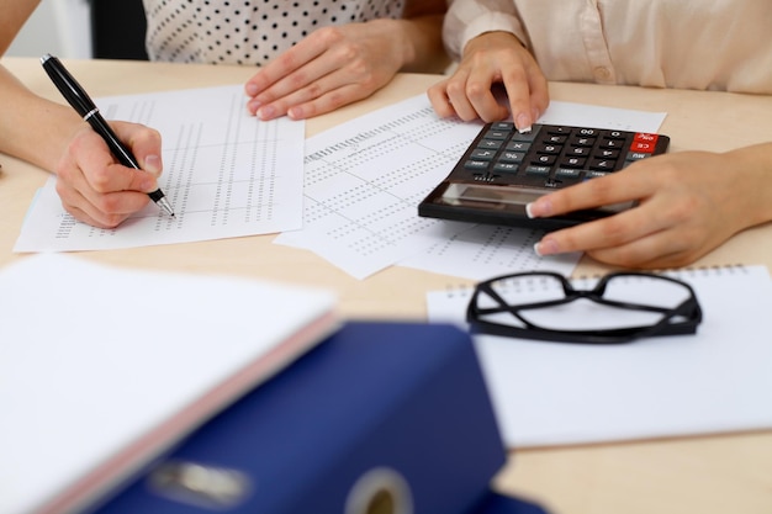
Operator: What's the spatial distance between the spot at pixel 422,173 and the spot at pixel 730,94?
[A] 74 millimetres
[B] 282 millimetres
[C] 144 millimetres
[D] 550 millimetres
Robot: B
Operator: Between the spot at pixel 730,94 and the eyeglasses at 585,307, which is nearer the lens?
[A] the eyeglasses at 585,307
[B] the spot at pixel 730,94
Robot: A
Operator: If I'm looking through this camera, how far away is the spot at pixel 422,173?
[A] 1068 millimetres
[B] 410 millimetres
[C] 254 millimetres
[D] 662 millimetres
Robot: A
Operator: Compare the depth of the calculator at 534,171 and the spot at pixel 196,300; which is closer to the camera?
[A] the spot at pixel 196,300
[B] the calculator at 534,171
Robot: A
Operator: Checking: how far is the printed document at 194,176 from my camera right now?
[A] 251 millimetres
[B] 2288 millimetres
[C] 1096 millimetres
[D] 525 millimetres
Robot: C
Operator: Distance between the spot at pixel 278,90 and the calculator at 534,171 please
[A] 38 millimetres
[B] 75 millimetres
[C] 298 millimetres
[D] 149 millimetres
Robot: C
Operator: Give the depth of the spot at pixel 278,90 relative to the camera.
[A] 580 millimetres
[B] 1207 millimetres
Robot: B
